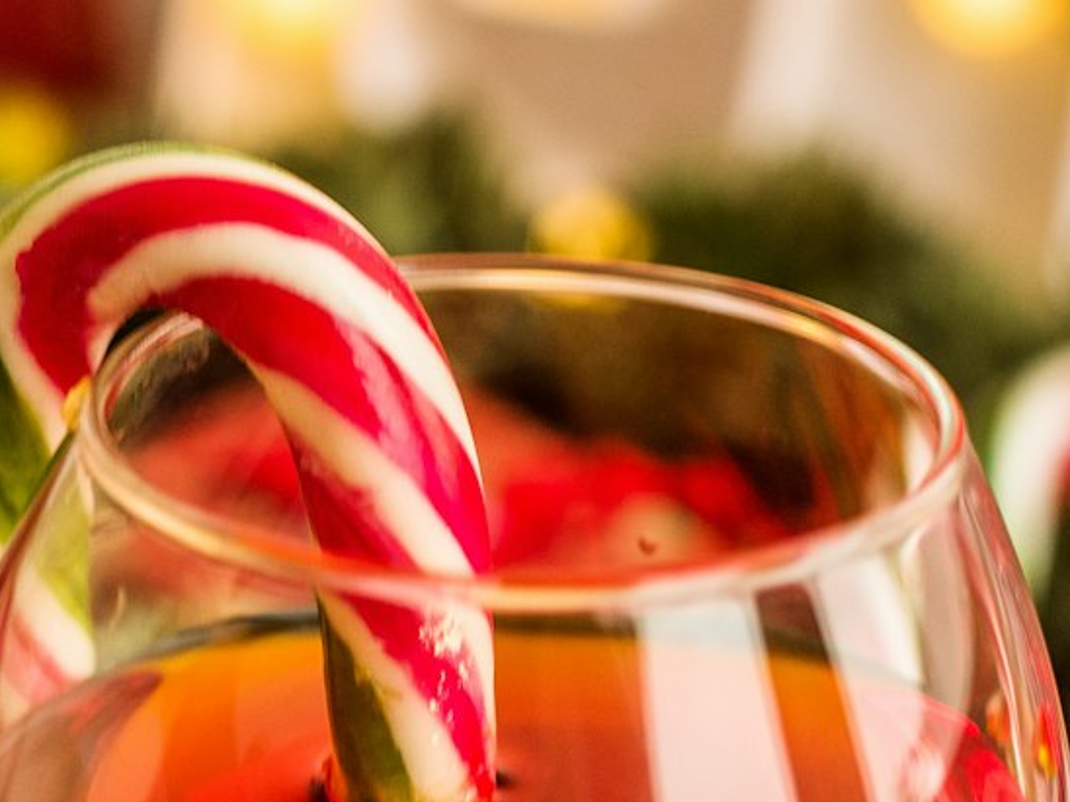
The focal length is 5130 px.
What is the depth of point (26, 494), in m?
0.44
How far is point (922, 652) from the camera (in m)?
0.42
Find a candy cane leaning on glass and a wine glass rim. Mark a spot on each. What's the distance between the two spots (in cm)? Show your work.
Candy cane leaning on glass: pixel (379, 779), depth ≈ 42.2 cm
Wine glass rim: pixel (576, 580), depth ≈ 40.1 cm
Gap across the image ≈ 2.1 cm
Depth gap = 42.2 − 40.1 = 2.1 cm
Total distance = √(gap across the image² + depth gap²) = √(2.1² + 2.1²) = 3.0 cm
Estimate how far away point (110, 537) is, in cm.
42.5
